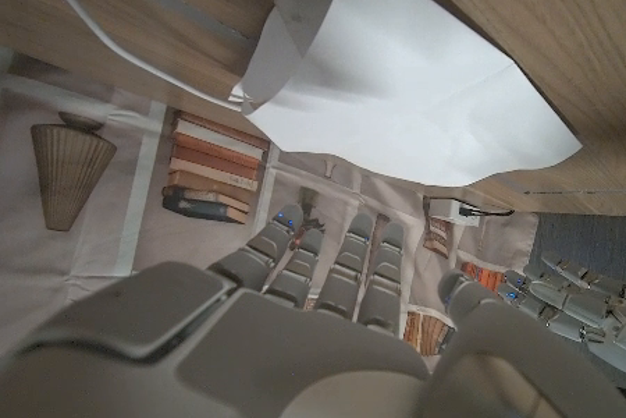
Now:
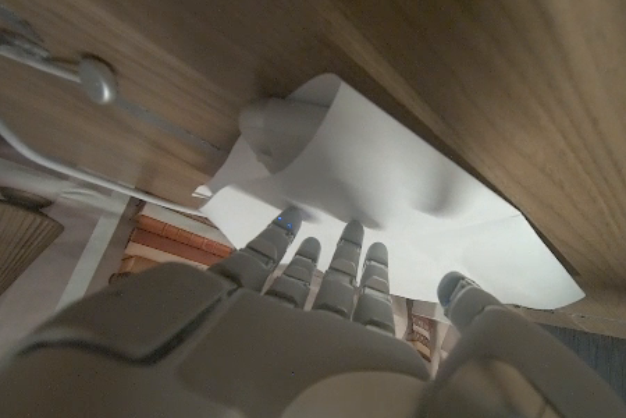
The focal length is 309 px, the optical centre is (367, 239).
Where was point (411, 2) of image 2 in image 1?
out of view
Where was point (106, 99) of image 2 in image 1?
out of view
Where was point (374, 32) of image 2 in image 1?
out of view
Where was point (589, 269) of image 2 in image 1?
[583, 123]
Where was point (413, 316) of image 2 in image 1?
[430, 219]
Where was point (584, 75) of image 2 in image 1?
out of view
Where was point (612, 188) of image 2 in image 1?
[585, 14]
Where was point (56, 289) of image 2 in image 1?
[122, 201]
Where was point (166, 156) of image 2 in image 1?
[199, 57]
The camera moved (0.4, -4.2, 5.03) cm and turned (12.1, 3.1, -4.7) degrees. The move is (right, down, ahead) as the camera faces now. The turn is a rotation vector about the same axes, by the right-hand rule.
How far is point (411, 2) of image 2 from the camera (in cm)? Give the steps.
Match in image 1: out of view, so can't triangulate
Depth by eye ≈ 8.1 cm
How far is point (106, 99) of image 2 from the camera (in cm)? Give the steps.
Match in image 1: out of view, so can't triangulate
Depth by eye ≈ 14.6 cm
